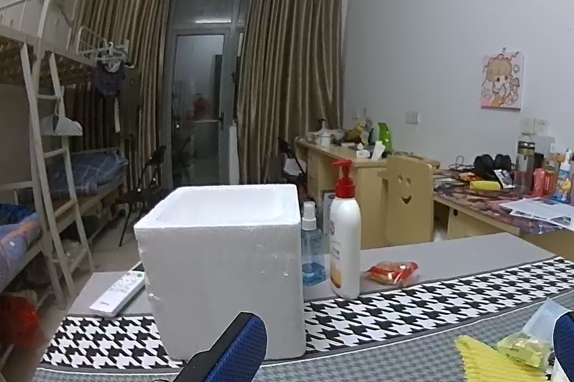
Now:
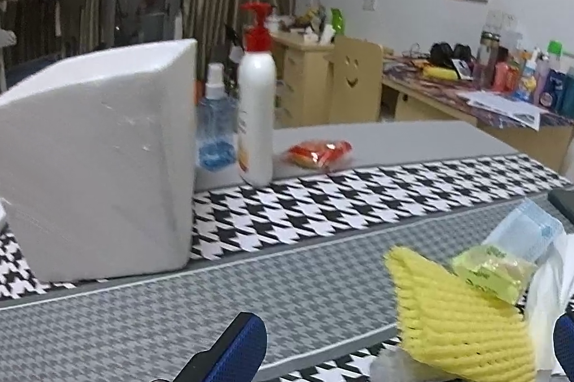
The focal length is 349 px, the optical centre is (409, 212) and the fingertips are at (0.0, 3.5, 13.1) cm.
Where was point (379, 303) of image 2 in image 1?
[448, 378]
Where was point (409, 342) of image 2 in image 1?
out of view
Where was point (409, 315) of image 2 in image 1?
[470, 371]
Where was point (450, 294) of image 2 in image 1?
[494, 360]
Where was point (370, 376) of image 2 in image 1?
out of view
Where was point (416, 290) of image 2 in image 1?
[473, 357]
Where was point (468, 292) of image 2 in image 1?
[506, 360]
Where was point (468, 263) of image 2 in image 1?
[506, 344]
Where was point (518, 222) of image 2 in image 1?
[542, 316]
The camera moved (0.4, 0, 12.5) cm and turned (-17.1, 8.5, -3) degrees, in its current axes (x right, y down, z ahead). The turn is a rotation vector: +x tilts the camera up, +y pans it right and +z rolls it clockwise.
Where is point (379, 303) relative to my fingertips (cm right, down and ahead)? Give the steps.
Match in image 1: (448, 378)
Lens distortion: too large to triangulate
Estimated depth ≈ 25.4 cm
Right of the camera ≈ -2.2 cm
Down from the camera ≈ 6.8 cm
From the fingertips = (right, down, depth) - fingertips = (-2.2, 6.8, 25.4) - (0.0, 3.5, 13.1) = (-2.2, 3.3, 12.3) cm
Is that point where the fingertips would close? no
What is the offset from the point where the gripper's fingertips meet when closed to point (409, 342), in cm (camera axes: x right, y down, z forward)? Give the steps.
Match in image 1: out of view, so can't triangulate
Estimated depth ≈ 13.0 cm
Right of the camera ≈ 0.0 cm
Down from the camera ≈ 5.1 cm
From the fingertips = (right, down, depth) - fingertips = (0.0, 5.1, 13.0) - (0.0, 3.5, 13.1) = (0.0, 1.6, -0.1) cm
Is that point where the fingertips would close? maybe
